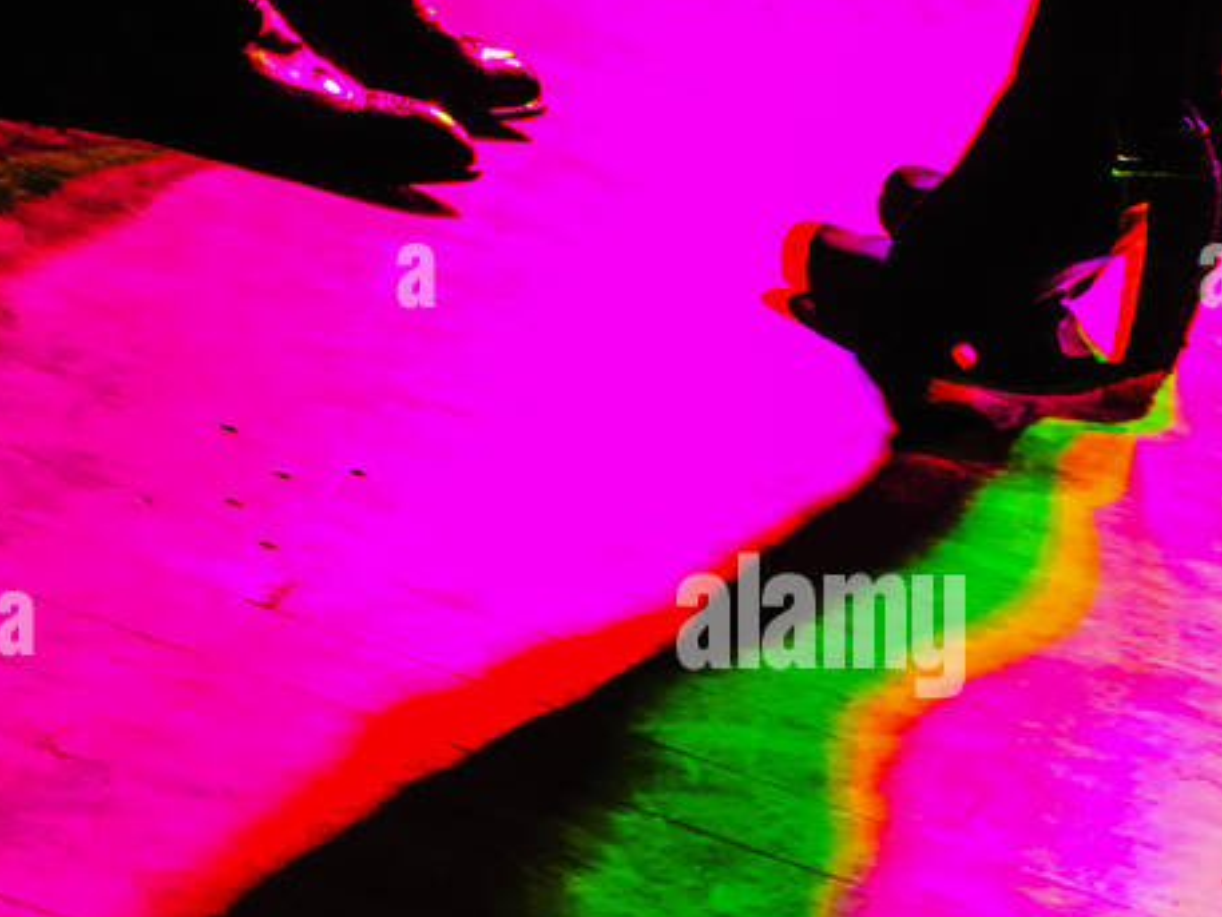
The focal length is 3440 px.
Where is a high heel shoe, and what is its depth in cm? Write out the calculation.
Location: (1033, 292)
Opposite edges: (840, 343), (1215, 241)
Size in pixels = √((1215 − 840)² + (343 − 241)²) = 389 px
Actual size ≈ 17.9 cm
Distance from the camera = focal length × actual size / size in pixels = 3440 × 17.9 / 389 = 158.3 cm
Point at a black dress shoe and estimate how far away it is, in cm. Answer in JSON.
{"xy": [172, 68], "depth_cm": 162.4}
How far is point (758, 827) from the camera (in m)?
1.226
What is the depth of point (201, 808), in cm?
114.5
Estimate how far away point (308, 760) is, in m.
1.186
